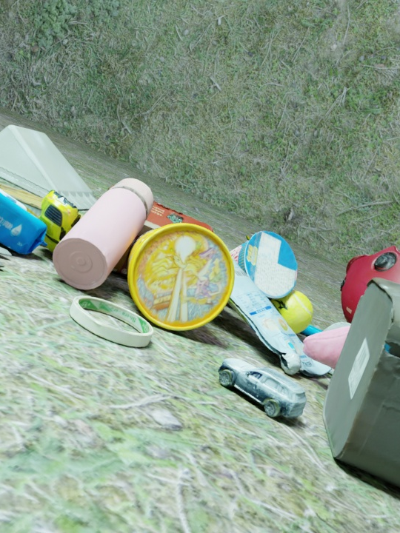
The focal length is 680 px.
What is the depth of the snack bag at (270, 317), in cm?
85.5
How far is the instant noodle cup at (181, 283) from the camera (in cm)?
79.4
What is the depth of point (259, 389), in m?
0.629
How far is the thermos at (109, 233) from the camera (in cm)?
82.4
